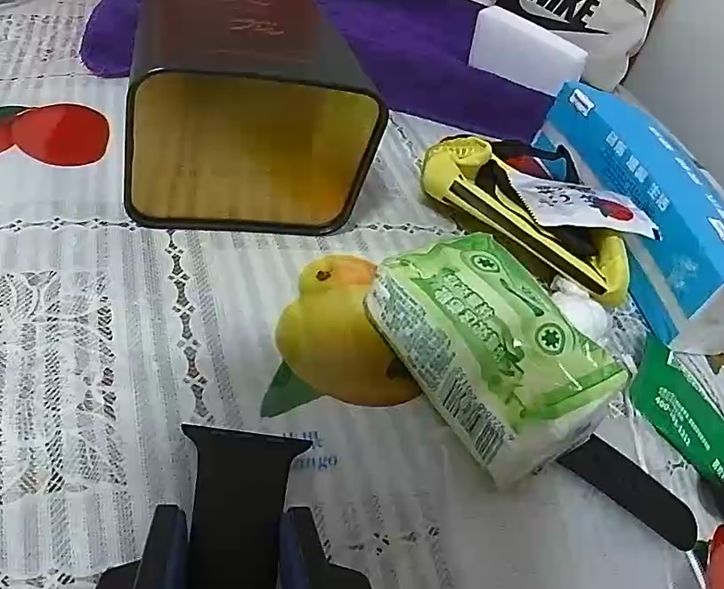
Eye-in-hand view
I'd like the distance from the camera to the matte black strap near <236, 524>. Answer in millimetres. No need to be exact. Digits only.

117

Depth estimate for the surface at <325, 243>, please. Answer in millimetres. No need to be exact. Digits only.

204

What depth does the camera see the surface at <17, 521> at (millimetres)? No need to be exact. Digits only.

101

